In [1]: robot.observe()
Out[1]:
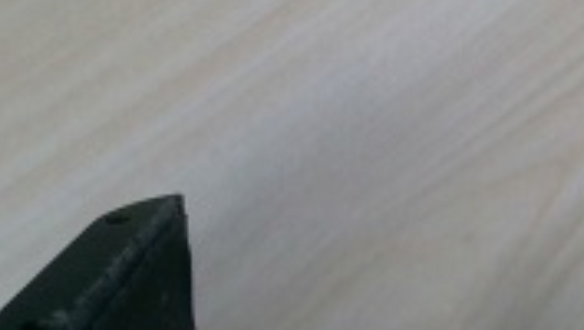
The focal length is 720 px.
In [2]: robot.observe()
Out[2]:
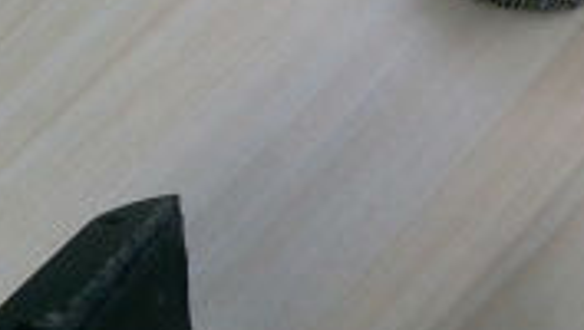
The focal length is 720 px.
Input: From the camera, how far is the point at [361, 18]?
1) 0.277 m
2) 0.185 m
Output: 2
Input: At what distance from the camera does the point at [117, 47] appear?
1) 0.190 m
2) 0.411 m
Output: 1
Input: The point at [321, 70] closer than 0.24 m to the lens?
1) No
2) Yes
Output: 2
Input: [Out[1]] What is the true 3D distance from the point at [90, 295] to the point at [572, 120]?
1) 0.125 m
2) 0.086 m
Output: 1
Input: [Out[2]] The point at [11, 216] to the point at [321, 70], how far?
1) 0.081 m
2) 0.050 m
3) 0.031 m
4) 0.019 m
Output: 1
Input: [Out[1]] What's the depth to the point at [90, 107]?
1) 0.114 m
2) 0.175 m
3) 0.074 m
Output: 2
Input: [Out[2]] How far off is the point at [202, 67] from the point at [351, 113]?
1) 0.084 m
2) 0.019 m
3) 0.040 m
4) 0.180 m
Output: 3
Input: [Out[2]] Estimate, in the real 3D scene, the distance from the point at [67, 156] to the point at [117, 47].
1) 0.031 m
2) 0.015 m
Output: 1
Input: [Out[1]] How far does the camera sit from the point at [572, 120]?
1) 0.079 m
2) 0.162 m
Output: 2
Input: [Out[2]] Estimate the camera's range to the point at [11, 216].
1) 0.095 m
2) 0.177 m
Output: 2
